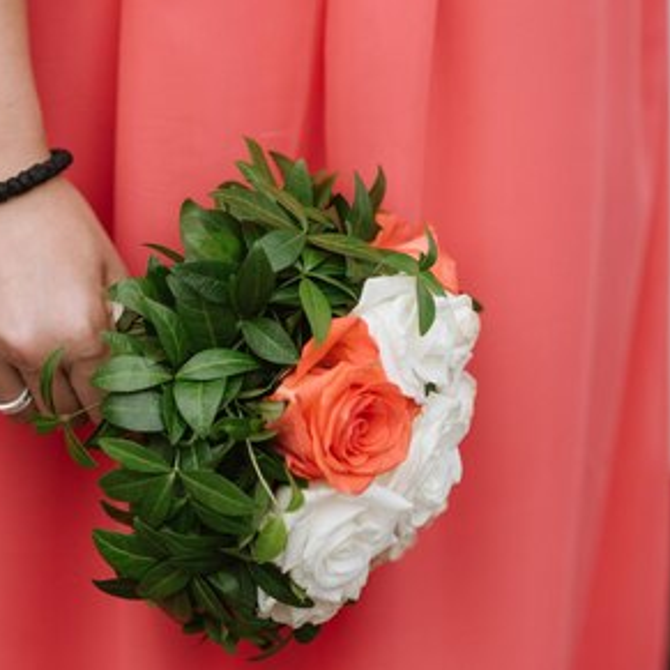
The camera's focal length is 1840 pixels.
<question>Depth to the white rose at (431, 459), please. (in centimetres)</question>
<answer>68.6 cm</answer>
<question>Please tell me how long the white rose at (431, 459) is. (in centimetres)</question>
<answer>7.4 cm</answer>
<question>What's the camera's distance to the bouquet in centimetres?</question>
<answer>66.4 cm</answer>
